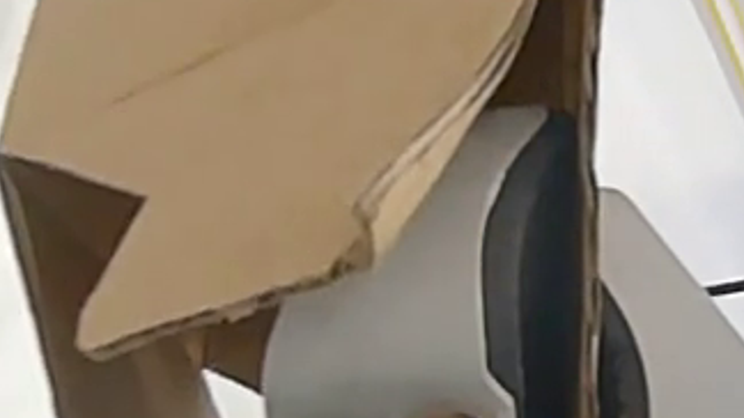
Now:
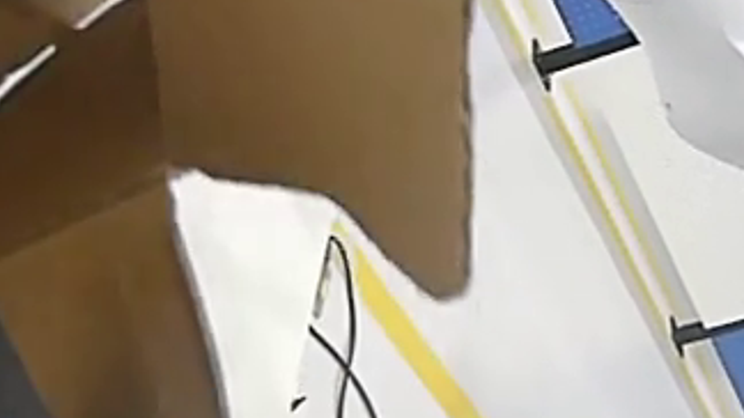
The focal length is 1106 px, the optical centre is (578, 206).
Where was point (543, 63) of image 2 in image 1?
out of view
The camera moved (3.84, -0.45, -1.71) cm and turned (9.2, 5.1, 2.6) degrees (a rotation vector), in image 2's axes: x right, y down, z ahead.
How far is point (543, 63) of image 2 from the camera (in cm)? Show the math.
In image 1: out of view, so can't triangulate
Depth by eye ≈ 358.1 cm
